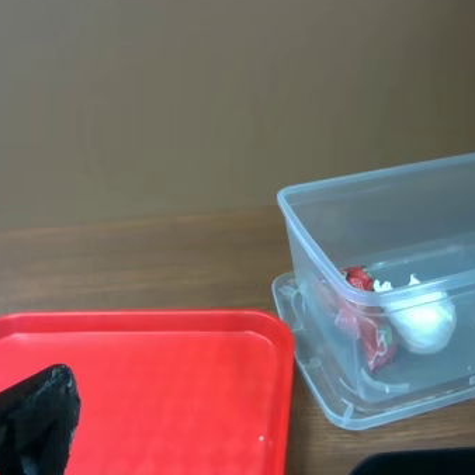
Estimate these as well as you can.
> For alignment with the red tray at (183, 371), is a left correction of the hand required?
Yes
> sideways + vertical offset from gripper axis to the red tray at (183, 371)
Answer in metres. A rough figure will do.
Left 0.09 m and down 0.18 m.
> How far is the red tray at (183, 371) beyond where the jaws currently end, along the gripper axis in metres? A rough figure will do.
Approx. 0.20 m.
